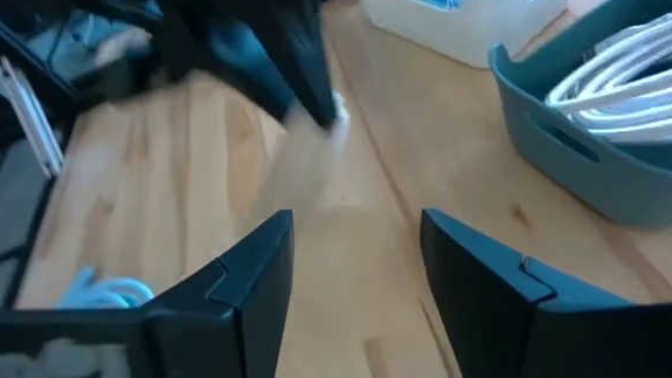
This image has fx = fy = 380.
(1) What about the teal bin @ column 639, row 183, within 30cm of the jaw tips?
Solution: yes
